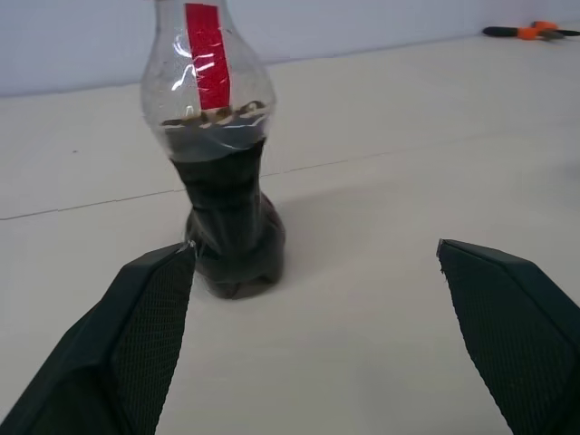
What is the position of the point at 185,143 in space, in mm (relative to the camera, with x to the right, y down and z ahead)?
(-41, -30, 140)

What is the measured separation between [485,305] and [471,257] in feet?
0.04

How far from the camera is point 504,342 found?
7.4cm

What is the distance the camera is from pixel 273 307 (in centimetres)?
19.0

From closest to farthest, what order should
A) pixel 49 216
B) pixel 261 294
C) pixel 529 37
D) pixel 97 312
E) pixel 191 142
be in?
pixel 97 312 → pixel 191 142 → pixel 261 294 → pixel 49 216 → pixel 529 37

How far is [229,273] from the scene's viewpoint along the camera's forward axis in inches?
7.08

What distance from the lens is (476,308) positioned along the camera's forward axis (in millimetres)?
84

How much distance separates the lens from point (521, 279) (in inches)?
2.80

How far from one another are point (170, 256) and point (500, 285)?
0.241 feet

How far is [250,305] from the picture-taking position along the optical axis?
192mm

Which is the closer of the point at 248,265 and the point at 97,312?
the point at 97,312

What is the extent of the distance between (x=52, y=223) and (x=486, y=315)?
294 mm

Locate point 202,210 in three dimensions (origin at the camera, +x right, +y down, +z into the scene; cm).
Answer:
(-3.9, -0.4, 16.1)

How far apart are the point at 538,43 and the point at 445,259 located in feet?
2.23

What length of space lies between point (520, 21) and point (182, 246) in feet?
2.68

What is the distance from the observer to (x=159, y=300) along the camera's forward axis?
0.243 feet

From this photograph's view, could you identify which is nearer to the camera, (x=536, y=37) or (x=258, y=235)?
(x=258, y=235)

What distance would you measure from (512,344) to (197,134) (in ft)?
0.39

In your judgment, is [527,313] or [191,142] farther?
[191,142]

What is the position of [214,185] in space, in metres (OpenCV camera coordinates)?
(-0.032, -0.014, 0.151)

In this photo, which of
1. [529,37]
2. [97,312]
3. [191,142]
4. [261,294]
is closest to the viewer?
[97,312]

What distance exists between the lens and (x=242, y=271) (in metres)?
0.18

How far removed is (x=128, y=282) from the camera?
0.232 ft
